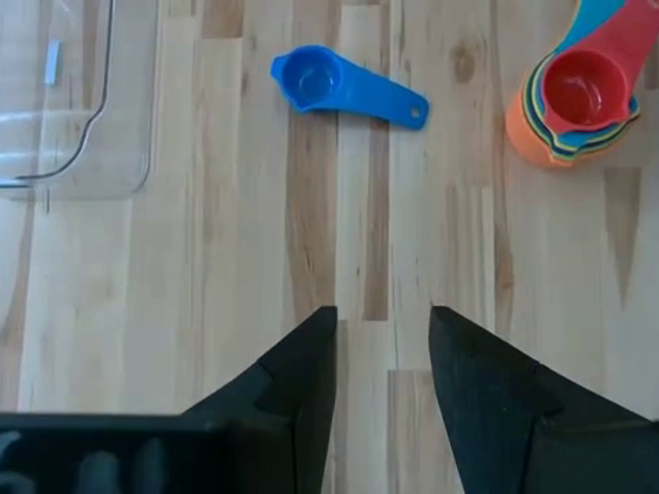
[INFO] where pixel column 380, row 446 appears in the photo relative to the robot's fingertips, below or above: Below
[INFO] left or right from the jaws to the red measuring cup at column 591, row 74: Right
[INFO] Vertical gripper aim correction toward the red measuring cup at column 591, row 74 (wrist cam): Up
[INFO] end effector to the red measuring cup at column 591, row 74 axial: 10.1 inches
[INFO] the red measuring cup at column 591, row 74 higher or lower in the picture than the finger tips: Higher
